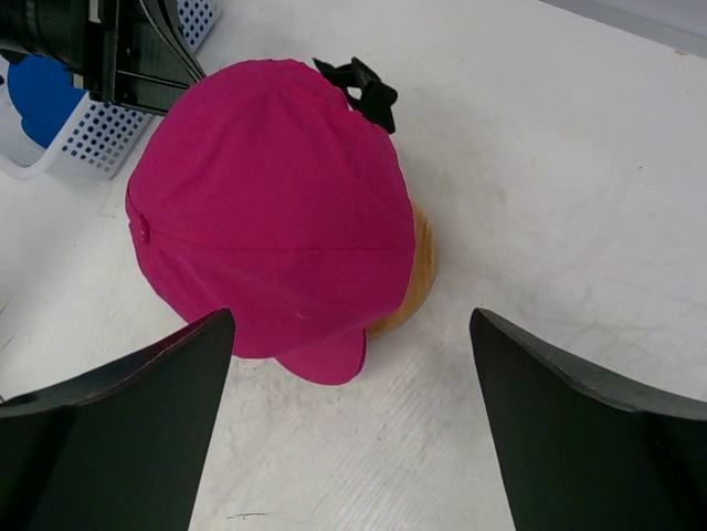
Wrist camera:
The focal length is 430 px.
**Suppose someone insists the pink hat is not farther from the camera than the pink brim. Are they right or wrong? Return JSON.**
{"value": "right"}

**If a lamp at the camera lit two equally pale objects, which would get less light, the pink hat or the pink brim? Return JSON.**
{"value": "the pink brim"}

